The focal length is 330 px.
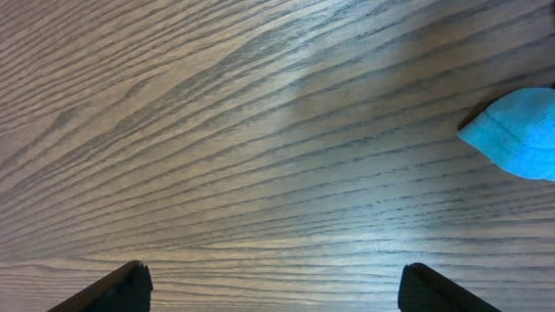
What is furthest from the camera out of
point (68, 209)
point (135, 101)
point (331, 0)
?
point (68, 209)

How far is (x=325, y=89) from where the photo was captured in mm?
165

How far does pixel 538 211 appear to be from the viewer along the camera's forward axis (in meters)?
0.15

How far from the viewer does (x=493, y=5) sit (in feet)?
0.43

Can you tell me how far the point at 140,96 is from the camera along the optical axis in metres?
0.20

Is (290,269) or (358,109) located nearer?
(358,109)

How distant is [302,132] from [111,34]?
0.13 meters

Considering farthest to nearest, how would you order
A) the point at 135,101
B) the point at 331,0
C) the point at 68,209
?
the point at 68,209
the point at 135,101
the point at 331,0

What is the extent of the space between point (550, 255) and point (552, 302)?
3.0cm

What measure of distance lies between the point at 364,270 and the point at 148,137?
159 millimetres

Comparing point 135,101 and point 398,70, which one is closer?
point 398,70

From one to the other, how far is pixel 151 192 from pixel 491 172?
0.21 meters

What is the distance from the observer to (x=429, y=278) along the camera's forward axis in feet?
0.26

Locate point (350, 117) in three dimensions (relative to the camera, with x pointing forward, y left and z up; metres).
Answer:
(0.167, -0.037, 0.019)

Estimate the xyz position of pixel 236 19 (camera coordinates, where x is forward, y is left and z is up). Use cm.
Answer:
(16.6, 2.1, 6.8)

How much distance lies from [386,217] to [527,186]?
2.60 inches

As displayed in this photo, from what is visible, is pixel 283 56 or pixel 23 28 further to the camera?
pixel 23 28

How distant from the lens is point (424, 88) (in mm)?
151

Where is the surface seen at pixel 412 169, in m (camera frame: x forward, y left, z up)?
(0.167, -0.067, -0.007)

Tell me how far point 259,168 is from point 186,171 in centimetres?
5.2

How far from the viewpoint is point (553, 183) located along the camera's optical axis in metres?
0.15

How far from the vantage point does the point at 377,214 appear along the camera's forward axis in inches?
7.21

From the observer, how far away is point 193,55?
18.1cm
